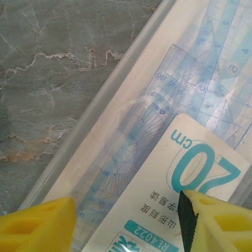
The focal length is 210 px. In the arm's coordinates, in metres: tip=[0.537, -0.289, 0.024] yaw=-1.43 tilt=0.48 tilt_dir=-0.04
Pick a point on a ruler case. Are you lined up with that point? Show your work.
Ruler case: pixel (131, 132)
Going straight down, the gripper lands at: (126, 202)
Gap right in the image: about 0.003 m
Gap up in the image: about 0.032 m
Image right, in the arm's axes = (cos(yaw), sin(yaw)) = (cos(-1.43), sin(-1.43)) = (0.140, -0.990)
Image up, in the arm's axes = (-sin(yaw), cos(yaw)) = (0.990, 0.140)
Move = gap right * image right + gap up * image up = 0.003 * (0.140, -0.990) + 0.032 * (0.990, 0.140) = (0.032, 0.002) m
Goal = tip + move = (0.537, -0.289) + (0.032, 0.002) = (0.569, -0.287) m
Length of the move = sqrt(0.032^2 + 0.002^2) = 0.032 m
Lined up (within 0.02 m)? 0.032 >= 0.02, so no
